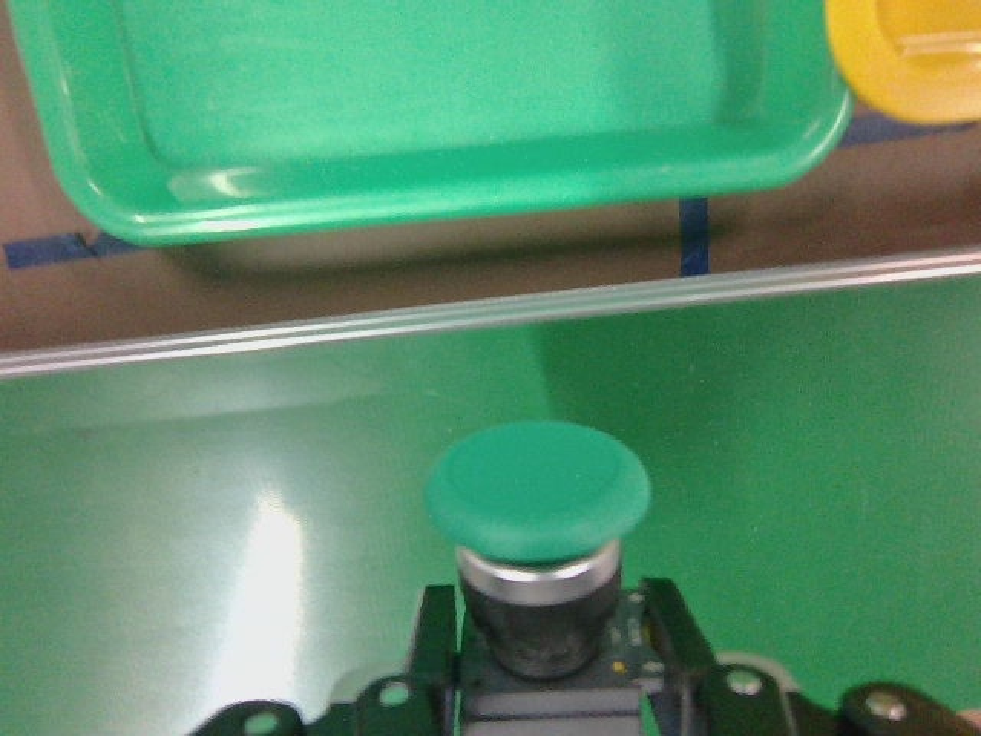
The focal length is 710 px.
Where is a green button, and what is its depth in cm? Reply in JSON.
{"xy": [526, 491], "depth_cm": 12.8}
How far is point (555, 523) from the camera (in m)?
0.121
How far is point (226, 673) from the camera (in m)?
0.234
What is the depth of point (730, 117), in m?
0.238
